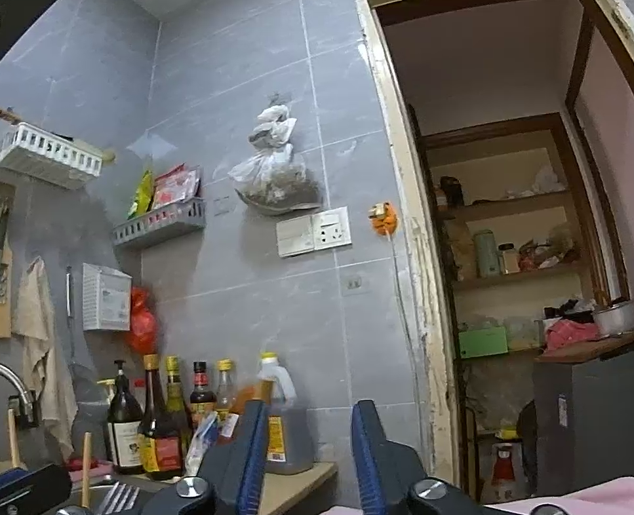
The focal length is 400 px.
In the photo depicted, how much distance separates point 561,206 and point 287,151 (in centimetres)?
174.3

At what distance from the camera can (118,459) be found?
0.728 m

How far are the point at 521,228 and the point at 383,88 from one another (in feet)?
4.714

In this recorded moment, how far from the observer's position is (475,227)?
2077 mm

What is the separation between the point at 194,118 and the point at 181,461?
0.942 metres

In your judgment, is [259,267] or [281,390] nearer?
[281,390]

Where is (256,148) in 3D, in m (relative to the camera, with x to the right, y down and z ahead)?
(-0.141, -0.260, 0.924)

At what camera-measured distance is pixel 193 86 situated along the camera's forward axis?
117.3 cm

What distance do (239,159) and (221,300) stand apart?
1.216ft

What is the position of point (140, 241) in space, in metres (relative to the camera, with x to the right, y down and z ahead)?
(-0.480, -0.053, 1.031)

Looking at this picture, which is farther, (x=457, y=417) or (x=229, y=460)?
(x=457, y=417)

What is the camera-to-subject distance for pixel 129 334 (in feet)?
3.102

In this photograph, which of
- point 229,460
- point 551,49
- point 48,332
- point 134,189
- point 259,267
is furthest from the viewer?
point 551,49

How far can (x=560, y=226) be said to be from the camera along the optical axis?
1.898m

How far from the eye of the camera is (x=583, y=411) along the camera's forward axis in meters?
0.881

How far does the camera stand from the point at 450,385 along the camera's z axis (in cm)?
76.2

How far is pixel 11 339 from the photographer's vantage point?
26.14 inches

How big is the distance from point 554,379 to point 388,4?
1.267 m

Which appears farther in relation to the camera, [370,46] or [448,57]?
[448,57]

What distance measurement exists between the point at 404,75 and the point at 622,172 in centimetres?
115.5

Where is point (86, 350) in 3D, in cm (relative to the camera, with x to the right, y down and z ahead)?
(-56.3, 21.3, 85.3)

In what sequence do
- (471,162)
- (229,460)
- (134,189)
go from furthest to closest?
1. (471,162)
2. (134,189)
3. (229,460)

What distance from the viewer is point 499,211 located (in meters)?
2.017
